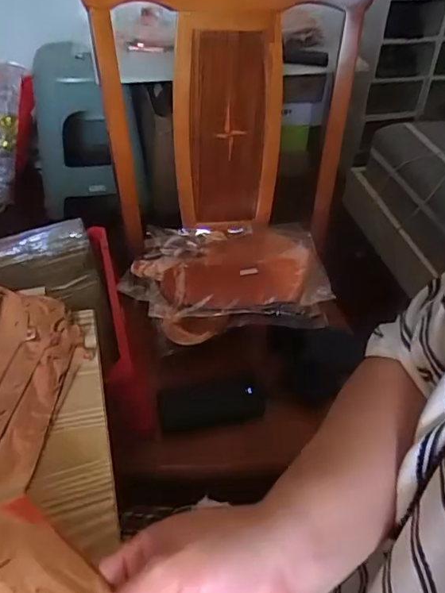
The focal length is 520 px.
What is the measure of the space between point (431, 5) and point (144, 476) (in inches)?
93.43

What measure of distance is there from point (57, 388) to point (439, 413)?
11.21 inches

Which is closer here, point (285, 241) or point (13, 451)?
point (13, 451)

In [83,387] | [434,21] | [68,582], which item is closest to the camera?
[68,582]

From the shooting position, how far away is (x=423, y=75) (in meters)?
2.273

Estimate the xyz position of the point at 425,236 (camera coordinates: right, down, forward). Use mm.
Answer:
(552, -165, 1396)

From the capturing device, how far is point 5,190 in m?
1.899

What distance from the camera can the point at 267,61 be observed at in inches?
35.95

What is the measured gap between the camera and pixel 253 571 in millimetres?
260

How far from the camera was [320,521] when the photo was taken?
11.11 inches

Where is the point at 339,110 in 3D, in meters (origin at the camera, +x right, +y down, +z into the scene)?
(0.217, -0.344, 0.942)

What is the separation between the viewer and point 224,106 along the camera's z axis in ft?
2.980

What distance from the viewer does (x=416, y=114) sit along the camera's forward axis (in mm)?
2362

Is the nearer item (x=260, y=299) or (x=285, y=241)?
(x=260, y=299)

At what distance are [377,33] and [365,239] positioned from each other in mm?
919

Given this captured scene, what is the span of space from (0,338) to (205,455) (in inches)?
14.57

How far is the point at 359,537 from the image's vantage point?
11.12 inches

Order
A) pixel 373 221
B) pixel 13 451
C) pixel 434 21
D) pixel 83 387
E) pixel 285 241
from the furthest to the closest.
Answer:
pixel 434 21 → pixel 373 221 → pixel 285 241 → pixel 83 387 → pixel 13 451

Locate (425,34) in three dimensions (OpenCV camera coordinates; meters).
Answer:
(0.902, -1.166, 2.256)

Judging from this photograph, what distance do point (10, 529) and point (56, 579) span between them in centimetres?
3.7

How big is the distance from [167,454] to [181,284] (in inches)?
11.36

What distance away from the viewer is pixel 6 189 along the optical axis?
1.897 metres

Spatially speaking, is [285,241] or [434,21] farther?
[434,21]
